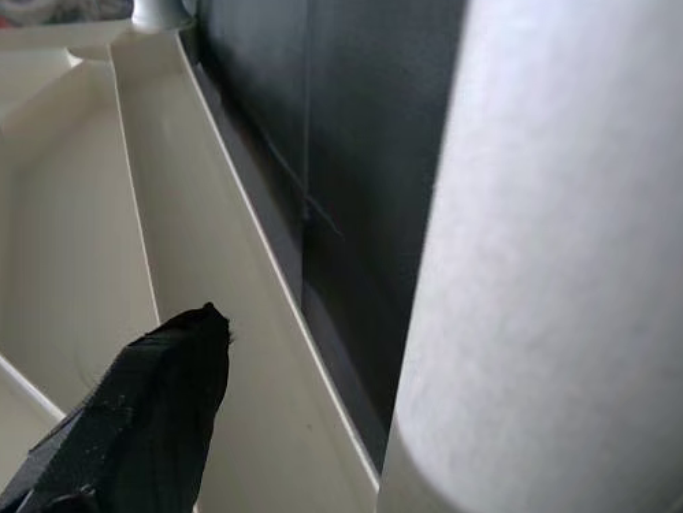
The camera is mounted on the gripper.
point (189, 375) distance from lens: 3.4 inches
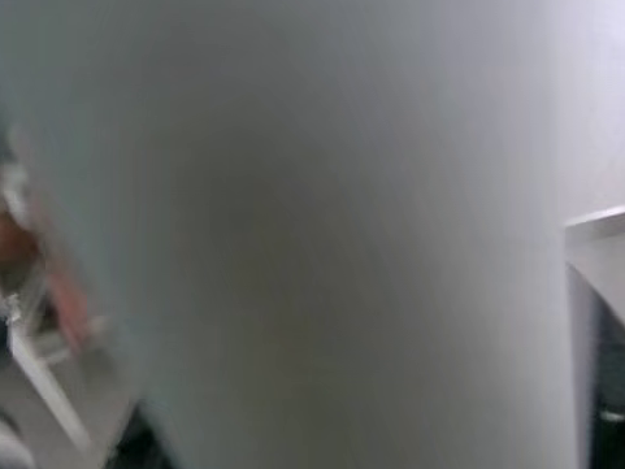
point (446, 338) distance from lens: 2.2 inches
